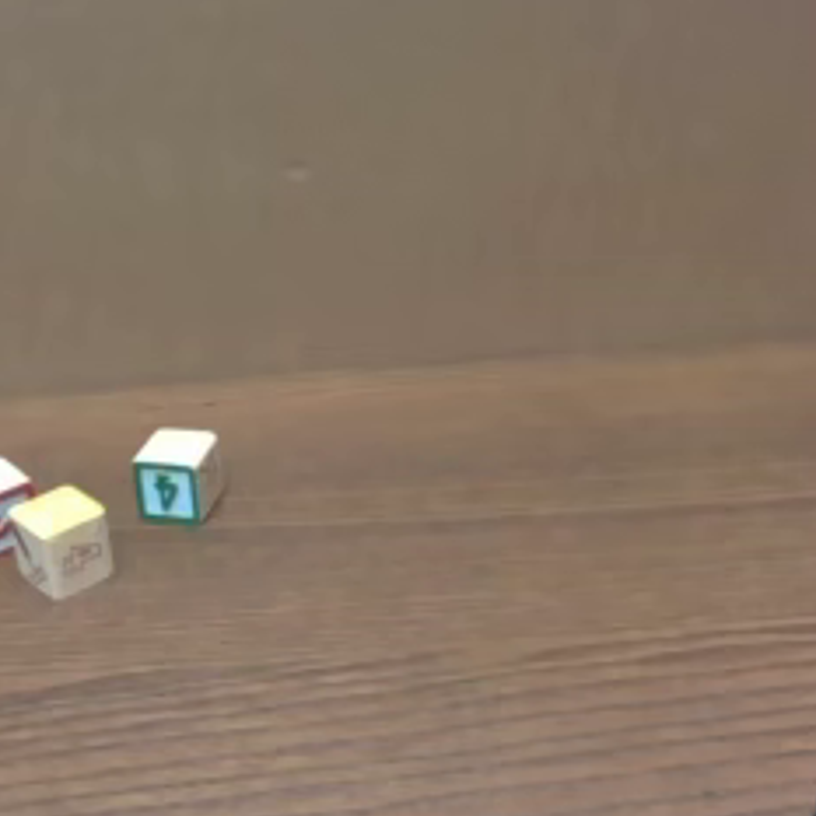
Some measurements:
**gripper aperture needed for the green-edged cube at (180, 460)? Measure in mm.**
Maybe 38 millimetres.

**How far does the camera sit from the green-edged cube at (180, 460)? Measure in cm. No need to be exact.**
Looks like 49 centimetres.

